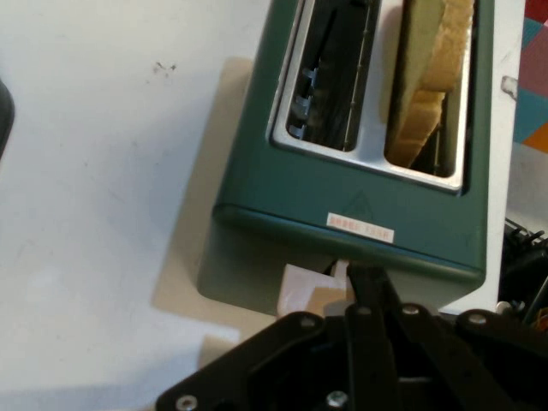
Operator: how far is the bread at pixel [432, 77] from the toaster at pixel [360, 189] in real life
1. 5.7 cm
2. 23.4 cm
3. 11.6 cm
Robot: 1
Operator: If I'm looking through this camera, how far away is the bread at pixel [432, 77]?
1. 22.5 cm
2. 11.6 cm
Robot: 1
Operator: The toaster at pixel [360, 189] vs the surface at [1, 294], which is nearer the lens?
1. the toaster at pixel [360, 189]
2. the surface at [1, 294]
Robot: 1
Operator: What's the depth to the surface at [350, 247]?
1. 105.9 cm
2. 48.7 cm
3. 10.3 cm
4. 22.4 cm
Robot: 4
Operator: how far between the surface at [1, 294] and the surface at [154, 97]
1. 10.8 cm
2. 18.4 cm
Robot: 2
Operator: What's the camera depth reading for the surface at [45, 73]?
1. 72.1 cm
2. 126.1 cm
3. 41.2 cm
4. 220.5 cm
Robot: 3
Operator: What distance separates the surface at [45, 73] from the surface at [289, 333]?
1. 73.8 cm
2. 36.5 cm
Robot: 2
